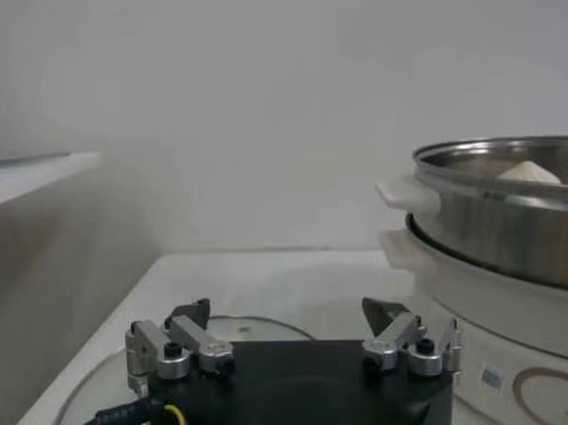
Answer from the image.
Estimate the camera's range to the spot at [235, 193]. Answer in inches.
27.8 inches, roughly.
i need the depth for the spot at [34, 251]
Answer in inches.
It's roughly 29.7 inches from the lens.
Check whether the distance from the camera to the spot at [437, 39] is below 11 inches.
Nope.
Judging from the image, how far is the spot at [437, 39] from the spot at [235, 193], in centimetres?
Approximately 42.3 centimetres.
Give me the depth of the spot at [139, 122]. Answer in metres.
That's 0.671 metres.
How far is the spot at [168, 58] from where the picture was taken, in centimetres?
63.6 centimetres.
